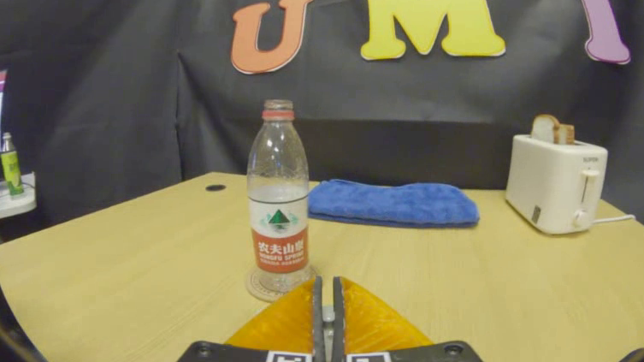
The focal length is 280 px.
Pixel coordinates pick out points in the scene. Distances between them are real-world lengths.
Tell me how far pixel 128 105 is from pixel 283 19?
2.284 feet

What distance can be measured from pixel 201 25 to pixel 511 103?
3.739ft

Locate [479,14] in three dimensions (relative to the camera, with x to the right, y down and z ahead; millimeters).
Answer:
(367, -433, 439)

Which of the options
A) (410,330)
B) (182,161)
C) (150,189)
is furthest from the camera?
(182,161)

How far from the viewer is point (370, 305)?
116 mm

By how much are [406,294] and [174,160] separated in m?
1.070

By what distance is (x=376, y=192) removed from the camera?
56.5 centimetres

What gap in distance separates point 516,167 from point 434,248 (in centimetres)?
29.0

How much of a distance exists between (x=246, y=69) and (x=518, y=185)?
33.68 inches

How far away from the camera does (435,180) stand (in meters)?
0.631

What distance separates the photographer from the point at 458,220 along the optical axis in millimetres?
417

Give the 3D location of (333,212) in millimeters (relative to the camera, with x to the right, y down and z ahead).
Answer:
(22, 66, 494)

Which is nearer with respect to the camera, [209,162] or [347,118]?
[347,118]

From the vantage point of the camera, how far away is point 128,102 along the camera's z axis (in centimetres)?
82.5

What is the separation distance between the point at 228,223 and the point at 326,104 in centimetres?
42.5

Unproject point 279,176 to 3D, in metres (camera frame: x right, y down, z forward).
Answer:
(-0.038, -0.004, 0.241)

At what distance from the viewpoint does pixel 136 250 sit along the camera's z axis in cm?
35.1

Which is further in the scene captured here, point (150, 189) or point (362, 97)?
point (150, 189)

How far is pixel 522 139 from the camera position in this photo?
0.434m

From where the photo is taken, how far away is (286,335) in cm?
9.1

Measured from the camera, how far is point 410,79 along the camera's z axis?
0.579 metres

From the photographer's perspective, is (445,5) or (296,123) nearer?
(445,5)

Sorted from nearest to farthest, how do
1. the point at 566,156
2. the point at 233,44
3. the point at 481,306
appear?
1. the point at 481,306
2. the point at 566,156
3. the point at 233,44
